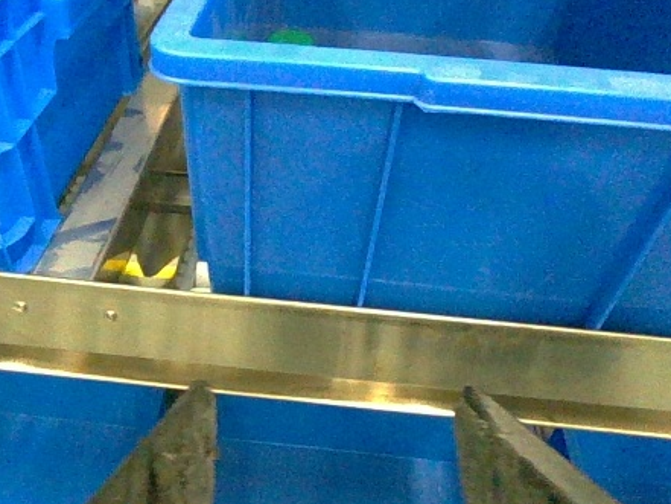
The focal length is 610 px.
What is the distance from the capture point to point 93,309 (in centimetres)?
32.6

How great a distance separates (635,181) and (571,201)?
29 millimetres

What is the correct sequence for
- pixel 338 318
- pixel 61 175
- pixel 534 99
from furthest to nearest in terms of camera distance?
pixel 61 175, pixel 338 318, pixel 534 99

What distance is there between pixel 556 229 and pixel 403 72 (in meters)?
0.12

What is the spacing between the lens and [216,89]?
0.885 feet

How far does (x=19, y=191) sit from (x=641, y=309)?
379 millimetres

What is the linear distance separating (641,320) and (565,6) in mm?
437

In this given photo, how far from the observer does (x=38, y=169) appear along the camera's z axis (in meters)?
0.37

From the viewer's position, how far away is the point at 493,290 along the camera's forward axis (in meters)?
0.36

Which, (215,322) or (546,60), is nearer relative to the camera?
(215,322)

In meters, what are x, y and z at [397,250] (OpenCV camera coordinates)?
(0.033, -0.001, 0.336)

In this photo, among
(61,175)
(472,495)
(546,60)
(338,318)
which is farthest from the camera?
(546,60)

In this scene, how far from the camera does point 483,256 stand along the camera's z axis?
338mm

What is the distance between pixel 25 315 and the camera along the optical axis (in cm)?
32.5

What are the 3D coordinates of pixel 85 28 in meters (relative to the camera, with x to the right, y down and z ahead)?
(-0.179, -0.161, 0.422)

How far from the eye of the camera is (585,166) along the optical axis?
295mm

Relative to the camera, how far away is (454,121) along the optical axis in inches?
10.99

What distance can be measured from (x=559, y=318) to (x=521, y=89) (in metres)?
0.17

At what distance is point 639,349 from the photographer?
33.8 centimetres

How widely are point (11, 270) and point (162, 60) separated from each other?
0.19 meters

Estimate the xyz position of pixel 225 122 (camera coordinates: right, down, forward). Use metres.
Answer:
(-0.052, -0.061, 0.283)
